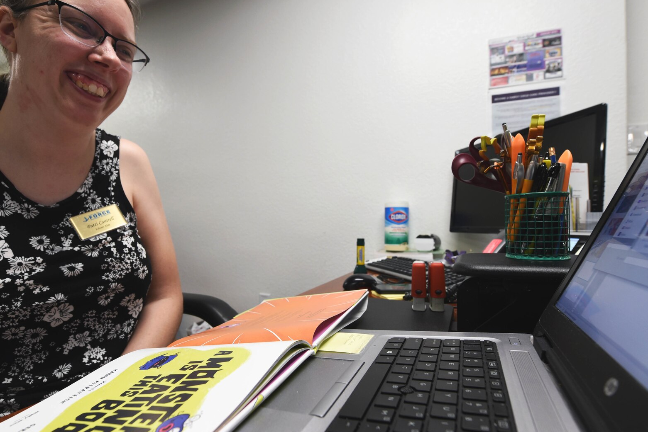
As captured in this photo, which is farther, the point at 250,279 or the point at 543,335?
the point at 250,279

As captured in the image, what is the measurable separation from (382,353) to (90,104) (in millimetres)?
773

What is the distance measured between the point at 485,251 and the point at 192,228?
1.74 m

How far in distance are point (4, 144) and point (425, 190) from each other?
1360mm

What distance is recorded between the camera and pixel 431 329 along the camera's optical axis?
1.75 feet

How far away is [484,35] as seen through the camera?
1442 millimetres

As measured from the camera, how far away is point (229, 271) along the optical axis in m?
2.06

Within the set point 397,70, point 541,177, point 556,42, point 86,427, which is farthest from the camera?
point 397,70

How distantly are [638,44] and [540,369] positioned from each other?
56.8 inches

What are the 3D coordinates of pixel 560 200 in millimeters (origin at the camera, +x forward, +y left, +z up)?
(562, -360, 23)

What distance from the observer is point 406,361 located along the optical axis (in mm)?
379

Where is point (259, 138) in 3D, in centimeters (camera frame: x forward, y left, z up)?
(193, 35, 41)

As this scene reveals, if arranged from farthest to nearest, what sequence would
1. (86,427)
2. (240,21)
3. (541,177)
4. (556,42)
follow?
(240,21) > (556,42) > (541,177) > (86,427)

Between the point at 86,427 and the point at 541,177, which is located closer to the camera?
the point at 86,427

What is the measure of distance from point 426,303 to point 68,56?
854 millimetres

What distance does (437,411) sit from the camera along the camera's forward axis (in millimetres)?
270

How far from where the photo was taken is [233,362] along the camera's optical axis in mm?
352

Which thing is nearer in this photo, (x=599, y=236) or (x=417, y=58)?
(x=599, y=236)

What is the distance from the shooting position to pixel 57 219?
2.41ft

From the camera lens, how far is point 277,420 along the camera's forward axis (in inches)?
10.9

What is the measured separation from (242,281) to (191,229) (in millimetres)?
466

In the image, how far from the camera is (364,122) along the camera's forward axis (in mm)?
1666

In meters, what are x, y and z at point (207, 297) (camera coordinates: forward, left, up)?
(0.97, 0.32, -0.22)
